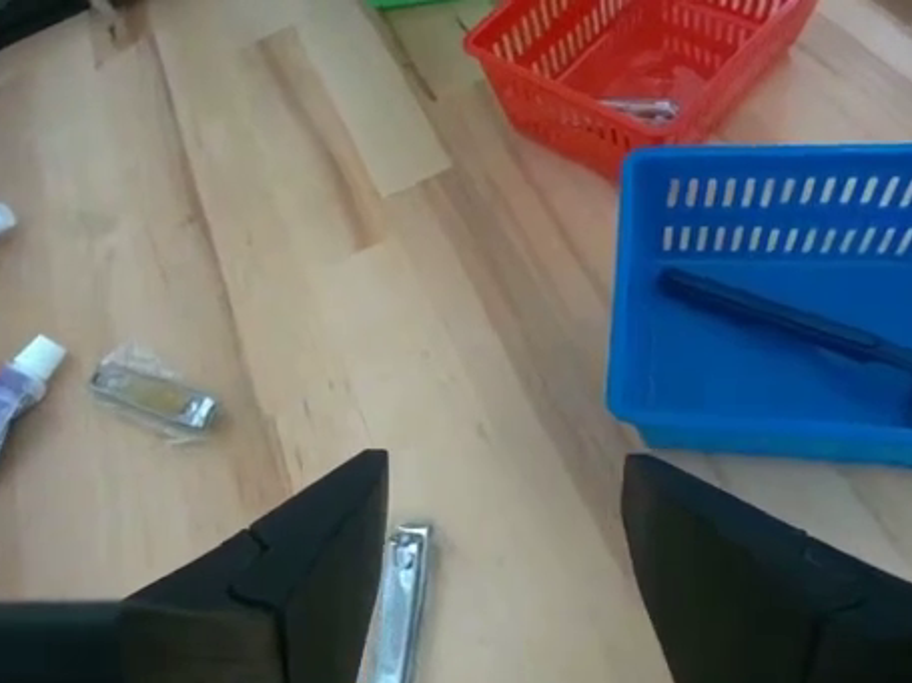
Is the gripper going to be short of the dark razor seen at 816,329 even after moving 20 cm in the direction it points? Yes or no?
No

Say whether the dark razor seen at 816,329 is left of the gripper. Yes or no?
No

